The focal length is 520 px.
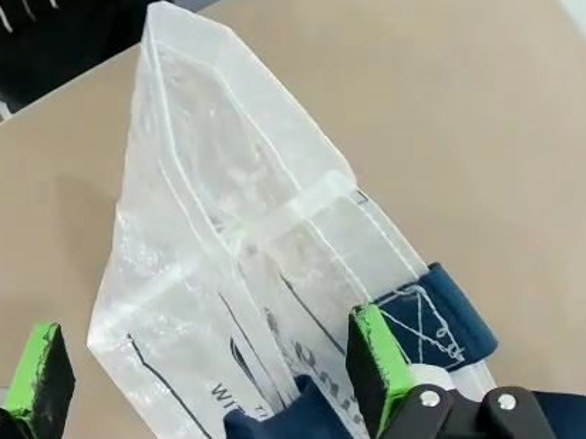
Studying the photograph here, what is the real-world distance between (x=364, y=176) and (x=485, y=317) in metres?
0.187

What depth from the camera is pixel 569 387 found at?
0.510 meters

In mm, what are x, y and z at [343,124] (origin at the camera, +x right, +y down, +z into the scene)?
(48, -88, 476)

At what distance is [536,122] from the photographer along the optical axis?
569mm

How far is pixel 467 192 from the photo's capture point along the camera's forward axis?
508 millimetres

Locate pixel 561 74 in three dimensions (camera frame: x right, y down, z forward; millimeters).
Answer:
(363, -185, 608)

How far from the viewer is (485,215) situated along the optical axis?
0.511 meters

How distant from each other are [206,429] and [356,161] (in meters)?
0.268

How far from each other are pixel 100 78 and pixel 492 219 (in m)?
0.405

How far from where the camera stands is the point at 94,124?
0.398 metres

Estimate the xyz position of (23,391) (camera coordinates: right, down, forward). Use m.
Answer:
(-0.058, 0.039, 0.098)

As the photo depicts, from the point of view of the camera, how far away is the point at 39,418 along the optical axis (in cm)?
9.8

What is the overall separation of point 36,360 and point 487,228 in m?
0.476

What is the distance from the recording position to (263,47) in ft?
1.525

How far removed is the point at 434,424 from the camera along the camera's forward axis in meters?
0.094

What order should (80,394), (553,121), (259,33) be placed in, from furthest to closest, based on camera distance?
1. (553,121)
2. (259,33)
3. (80,394)

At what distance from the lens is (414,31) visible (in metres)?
0.533

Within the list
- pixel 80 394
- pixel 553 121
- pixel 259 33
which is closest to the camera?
pixel 80 394

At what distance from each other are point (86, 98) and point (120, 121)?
0.036 m

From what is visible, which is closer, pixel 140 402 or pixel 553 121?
pixel 140 402

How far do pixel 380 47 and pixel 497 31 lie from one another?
187 millimetres

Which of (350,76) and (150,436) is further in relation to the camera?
(350,76)

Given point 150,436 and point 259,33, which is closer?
point 150,436
